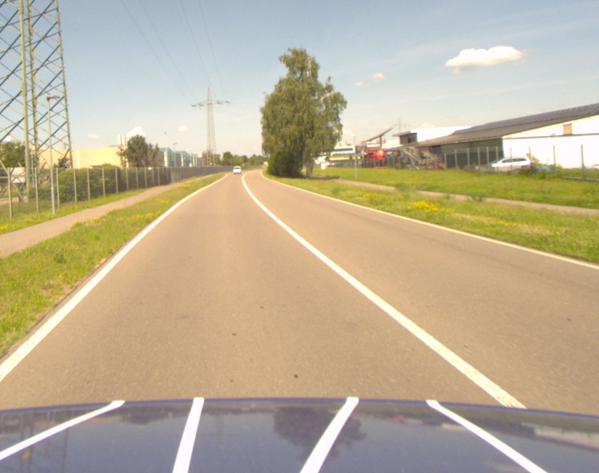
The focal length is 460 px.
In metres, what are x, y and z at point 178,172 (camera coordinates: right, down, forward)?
(-15.22, -7.75, 54.66)

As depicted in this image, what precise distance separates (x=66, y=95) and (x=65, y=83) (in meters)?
0.83

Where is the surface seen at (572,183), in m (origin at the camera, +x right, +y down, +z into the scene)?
(15.92, -3.47, 31.80)

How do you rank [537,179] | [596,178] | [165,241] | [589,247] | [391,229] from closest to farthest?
[589,247] < [165,241] < [391,229] < [596,178] < [537,179]

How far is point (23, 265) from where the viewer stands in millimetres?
7584

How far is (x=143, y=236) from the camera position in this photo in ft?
35.6

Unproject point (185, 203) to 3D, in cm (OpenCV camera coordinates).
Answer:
(-554, -153, 2112)

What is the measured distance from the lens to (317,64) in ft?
172

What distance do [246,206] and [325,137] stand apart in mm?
33228

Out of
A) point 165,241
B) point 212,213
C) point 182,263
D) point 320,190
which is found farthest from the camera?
point 320,190

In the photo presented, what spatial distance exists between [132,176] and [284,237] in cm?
2831

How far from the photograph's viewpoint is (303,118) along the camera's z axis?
5246 centimetres

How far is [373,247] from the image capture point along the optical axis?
9.84 metres

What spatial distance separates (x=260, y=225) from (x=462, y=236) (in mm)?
4909

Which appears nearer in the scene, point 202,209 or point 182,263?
point 182,263

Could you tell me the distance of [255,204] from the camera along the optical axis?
19.8m

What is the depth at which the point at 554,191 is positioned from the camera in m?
28.5

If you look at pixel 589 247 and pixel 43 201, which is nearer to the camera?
pixel 589 247

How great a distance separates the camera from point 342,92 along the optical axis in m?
52.5

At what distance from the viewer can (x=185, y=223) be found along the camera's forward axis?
1353cm

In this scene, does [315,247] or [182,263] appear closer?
[182,263]

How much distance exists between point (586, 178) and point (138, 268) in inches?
1226

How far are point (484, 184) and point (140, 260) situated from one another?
105 feet
